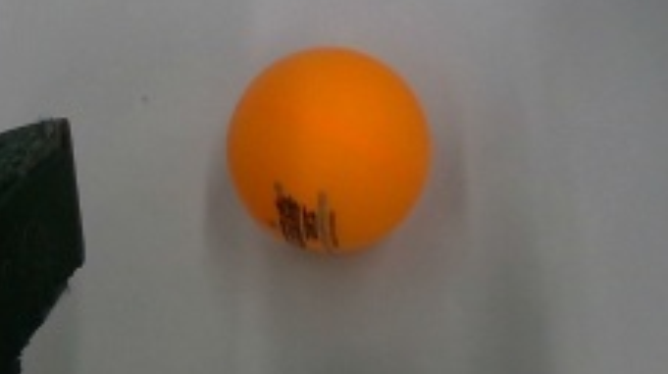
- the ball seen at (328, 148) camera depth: 11.3 cm
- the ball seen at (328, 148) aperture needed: 3.9 cm
